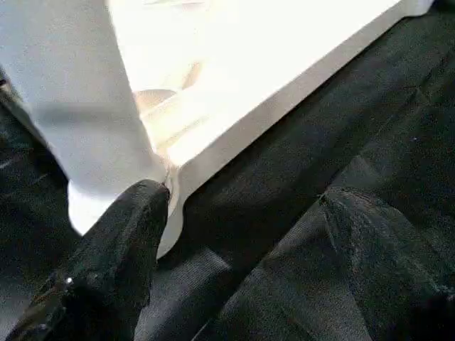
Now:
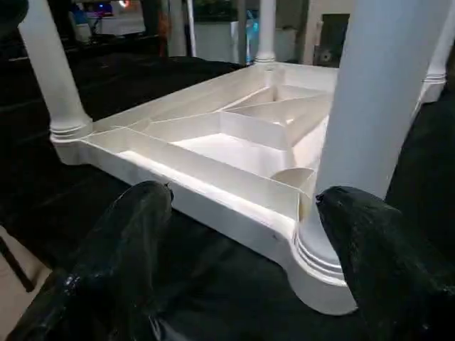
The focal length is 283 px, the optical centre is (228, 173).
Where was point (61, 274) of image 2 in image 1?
on the gripper
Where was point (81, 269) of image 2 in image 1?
on the gripper
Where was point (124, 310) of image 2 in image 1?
on the gripper
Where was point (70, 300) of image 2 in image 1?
on the gripper
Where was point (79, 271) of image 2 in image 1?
on the gripper
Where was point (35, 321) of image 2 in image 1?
on the gripper
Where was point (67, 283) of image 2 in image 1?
on the gripper
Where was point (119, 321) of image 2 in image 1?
on the gripper
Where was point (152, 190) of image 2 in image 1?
on the gripper
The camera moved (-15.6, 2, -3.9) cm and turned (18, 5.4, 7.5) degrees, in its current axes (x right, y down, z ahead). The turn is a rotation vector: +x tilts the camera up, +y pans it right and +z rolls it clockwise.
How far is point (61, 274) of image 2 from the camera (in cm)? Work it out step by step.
Match in image 1: it moves with the camera, so can't triangulate
Estimated depth ≈ 7.0 cm
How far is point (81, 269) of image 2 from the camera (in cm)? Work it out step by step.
Match in image 1: it moves with the camera, so can't triangulate
Estimated depth ≈ 7.0 cm
